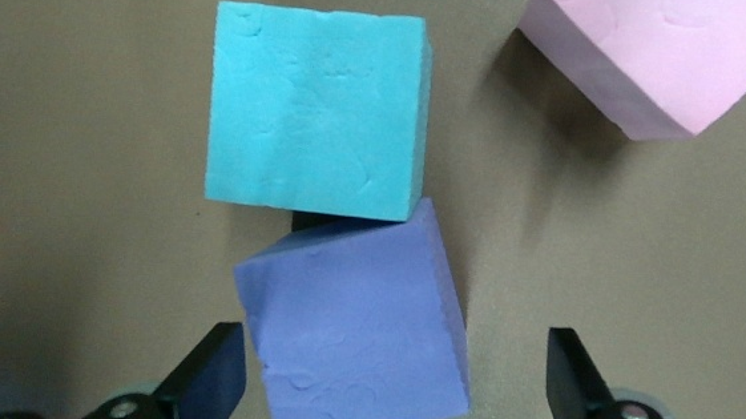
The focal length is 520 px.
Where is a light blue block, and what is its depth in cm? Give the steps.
Position in the image: (321, 107)
Edges: (310, 210), (327, 12)
Span in pixels = √((327 − 310)² + (210 − 12)²) = 199 px
Actual span ≈ 5.8 cm
Distance = focal length × actual span ÷ span in pixels = 520 × 5.8 ÷ 199 = 15.2 cm
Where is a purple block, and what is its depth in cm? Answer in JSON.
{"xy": [353, 309], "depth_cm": 15.2}
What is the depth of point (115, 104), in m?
0.21
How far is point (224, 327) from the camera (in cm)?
14.3
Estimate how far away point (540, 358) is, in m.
0.21
